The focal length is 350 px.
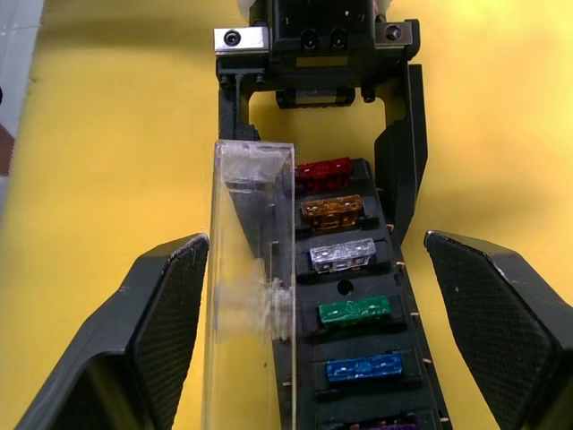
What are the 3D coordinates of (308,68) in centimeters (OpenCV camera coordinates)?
(0.8, -5.6, 13.5)

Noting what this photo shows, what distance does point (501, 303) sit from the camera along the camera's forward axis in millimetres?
69

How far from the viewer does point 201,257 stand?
0.326 ft

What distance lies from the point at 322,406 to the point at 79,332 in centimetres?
6.9

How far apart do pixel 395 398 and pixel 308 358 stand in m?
0.025

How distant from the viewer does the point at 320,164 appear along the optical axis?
0.123 meters

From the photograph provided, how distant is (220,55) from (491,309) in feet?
0.385

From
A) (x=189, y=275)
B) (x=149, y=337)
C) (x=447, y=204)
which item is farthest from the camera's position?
(x=447, y=204)

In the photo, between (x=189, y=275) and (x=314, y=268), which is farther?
(x=314, y=268)

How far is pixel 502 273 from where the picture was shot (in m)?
0.070

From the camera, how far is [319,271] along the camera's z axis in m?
0.112

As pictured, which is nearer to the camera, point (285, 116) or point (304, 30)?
point (304, 30)

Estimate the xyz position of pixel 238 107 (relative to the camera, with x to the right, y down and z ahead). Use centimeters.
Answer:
(-1.9, -4.1, 13.4)

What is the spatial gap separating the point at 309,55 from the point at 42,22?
0.177 m

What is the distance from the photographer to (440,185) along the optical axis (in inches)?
6.03

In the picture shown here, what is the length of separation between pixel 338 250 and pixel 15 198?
13.9 centimetres

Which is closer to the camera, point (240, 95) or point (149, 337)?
point (149, 337)

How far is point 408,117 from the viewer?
0.441 ft

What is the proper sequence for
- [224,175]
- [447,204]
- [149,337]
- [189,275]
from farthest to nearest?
[447,204] > [224,175] > [189,275] > [149,337]

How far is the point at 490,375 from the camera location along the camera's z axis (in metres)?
0.075

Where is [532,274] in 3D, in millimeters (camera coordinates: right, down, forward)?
(49, 12, 70)

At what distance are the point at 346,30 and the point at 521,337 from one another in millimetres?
102

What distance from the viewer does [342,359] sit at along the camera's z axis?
0.101 m
